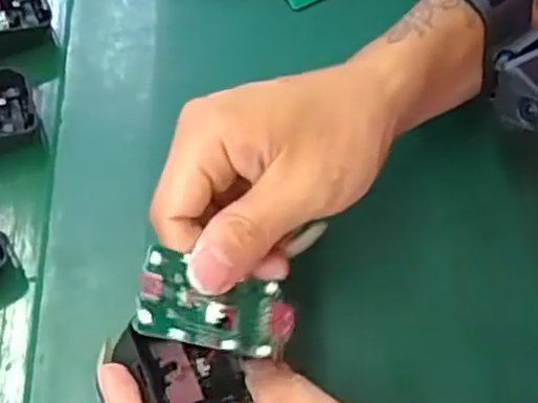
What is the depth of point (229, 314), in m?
0.26
